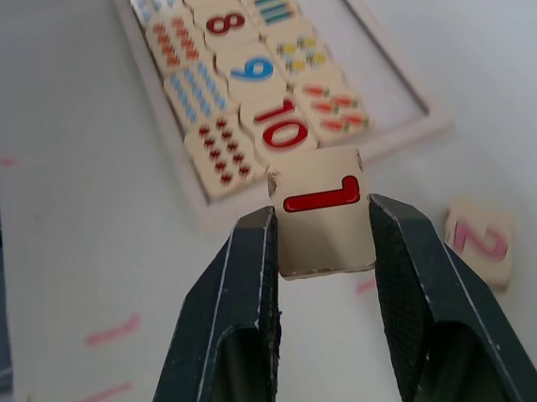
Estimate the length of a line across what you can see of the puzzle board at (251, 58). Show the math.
Real size ≈ 13.0 cm
Endpoints: (150, 103), (365, 8)
Size in the image = √((365 - 150)² + (103 - 8)²) = 235 px
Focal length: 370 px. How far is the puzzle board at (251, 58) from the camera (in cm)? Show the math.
Distance from the camera = focal length × real size / size in the image = 370 × 13.0 / 235 = 20.5 cm
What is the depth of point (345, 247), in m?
0.09
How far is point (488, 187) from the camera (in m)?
0.17
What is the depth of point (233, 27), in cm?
19.9
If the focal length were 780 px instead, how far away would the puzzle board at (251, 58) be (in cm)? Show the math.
Distance from the camera = focal length × real size / size in the image = 780 × 13.0 / 235 = 43.1 cm
